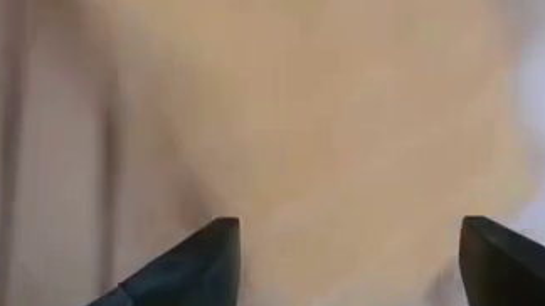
In the pointing direction, the distance still to close between the jaws and the towel at column 306, row 71 is 150 millimetres.
Relative to where the jaws point in the wrist view, the towel at column 306, row 71 is 4 millimetres up.
